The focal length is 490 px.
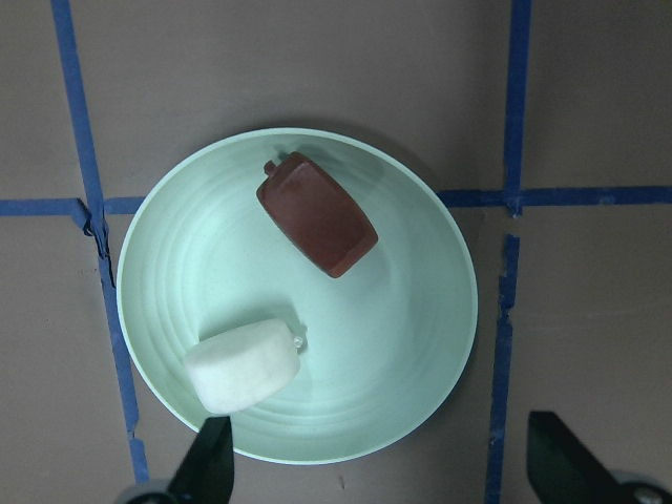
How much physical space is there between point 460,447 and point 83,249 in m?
0.267

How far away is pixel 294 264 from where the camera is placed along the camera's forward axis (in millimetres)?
284

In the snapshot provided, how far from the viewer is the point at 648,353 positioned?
296mm

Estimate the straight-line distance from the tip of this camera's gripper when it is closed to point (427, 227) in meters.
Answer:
0.131

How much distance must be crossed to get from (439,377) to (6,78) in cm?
29.2

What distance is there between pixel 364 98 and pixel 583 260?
15.6cm

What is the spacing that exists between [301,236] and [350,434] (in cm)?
13.5

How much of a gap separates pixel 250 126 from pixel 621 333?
250 mm

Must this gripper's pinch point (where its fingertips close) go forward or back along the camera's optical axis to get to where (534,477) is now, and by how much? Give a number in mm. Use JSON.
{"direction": "back", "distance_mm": 20}

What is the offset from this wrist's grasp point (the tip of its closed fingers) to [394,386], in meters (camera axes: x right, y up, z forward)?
(0.021, -0.023, 0.135)

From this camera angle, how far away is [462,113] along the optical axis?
0.261 m

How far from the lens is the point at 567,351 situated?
298 millimetres

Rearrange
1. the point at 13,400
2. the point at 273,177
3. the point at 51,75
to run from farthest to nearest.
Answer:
1. the point at 13,400
2. the point at 51,75
3. the point at 273,177

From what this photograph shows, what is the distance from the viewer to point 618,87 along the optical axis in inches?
10.05

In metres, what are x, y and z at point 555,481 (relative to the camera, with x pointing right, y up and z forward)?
(0.057, -0.059, 0.127)

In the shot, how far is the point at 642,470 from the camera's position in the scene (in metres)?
0.320

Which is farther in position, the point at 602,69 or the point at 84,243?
the point at 84,243

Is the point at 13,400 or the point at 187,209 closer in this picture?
the point at 187,209

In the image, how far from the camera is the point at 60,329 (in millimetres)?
305

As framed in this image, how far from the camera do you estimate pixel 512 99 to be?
0.258m

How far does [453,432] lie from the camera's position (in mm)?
316

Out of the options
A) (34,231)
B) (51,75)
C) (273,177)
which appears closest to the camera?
(273,177)

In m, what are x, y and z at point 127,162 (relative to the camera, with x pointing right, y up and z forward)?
(-0.119, 0.052, 0.275)

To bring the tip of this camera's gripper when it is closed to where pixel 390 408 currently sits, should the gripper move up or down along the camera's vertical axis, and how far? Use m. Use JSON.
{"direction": "down", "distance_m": 0.036}

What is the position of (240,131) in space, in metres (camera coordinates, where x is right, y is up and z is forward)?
(-0.054, 0.067, 0.268)

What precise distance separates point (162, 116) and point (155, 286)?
9.5 cm

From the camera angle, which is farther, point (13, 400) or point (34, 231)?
point (13, 400)
